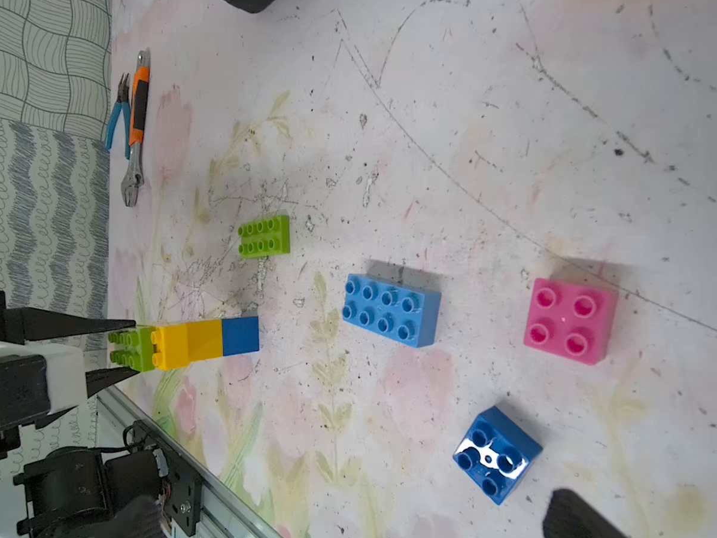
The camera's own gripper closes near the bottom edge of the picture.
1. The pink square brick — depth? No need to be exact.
18 centimeters.
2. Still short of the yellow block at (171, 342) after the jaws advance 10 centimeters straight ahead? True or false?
True.
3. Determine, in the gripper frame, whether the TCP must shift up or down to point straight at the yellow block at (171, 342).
Down.
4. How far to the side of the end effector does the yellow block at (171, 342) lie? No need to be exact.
14 centimeters left.
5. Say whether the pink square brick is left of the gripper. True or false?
False.
